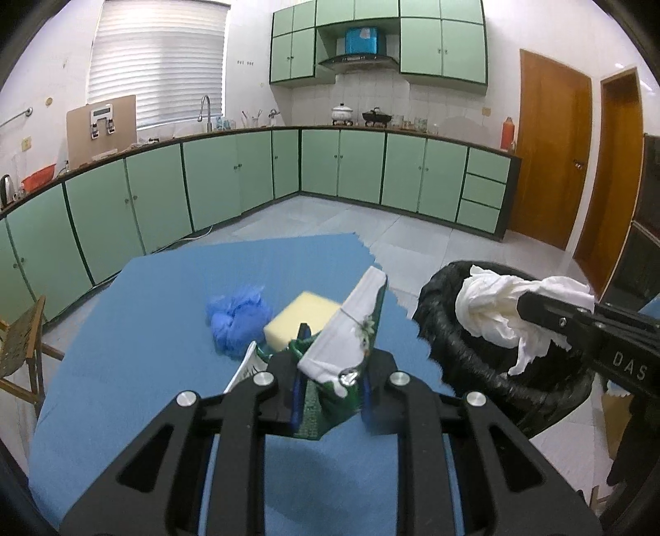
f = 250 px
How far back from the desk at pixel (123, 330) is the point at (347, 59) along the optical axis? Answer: 1.527 m
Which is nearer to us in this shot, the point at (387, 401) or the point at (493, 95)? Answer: the point at (387, 401)
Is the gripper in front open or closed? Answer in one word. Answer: Closed
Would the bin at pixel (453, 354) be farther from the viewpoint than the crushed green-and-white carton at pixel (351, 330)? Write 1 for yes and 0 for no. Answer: 1
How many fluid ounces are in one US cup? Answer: There are 8 US fluid ounces in one US cup.
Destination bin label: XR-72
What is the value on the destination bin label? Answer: The destination bin label is XR-72.
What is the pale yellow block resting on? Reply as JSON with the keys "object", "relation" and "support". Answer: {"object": "pale yellow block", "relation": "on", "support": "blue-covered table"}
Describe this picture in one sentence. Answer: A gripper holds a crumpled green-and-white item over a blue-covered table in a kitchen with green cabinets, with a pale yellow block and a crumpled blue item on the table and a black-lined bin to the right.
